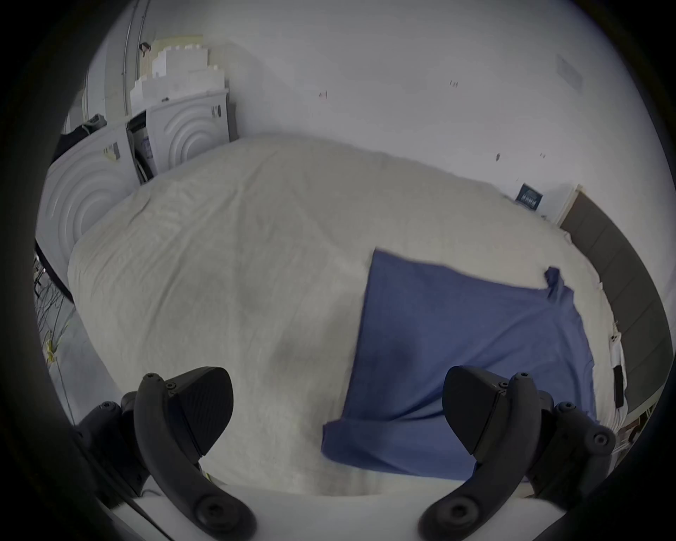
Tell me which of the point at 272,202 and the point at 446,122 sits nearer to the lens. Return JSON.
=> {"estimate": "point at 272,202"}
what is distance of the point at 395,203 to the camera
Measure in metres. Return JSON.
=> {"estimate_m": 0.459}
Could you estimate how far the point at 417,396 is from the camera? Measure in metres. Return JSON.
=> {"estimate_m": 0.190}
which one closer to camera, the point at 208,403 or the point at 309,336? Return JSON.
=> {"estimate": "point at 208,403"}
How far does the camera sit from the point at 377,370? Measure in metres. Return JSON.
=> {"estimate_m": 0.210}
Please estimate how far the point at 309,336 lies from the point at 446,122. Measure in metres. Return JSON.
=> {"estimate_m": 1.104}
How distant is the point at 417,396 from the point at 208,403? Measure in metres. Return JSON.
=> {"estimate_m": 0.217}
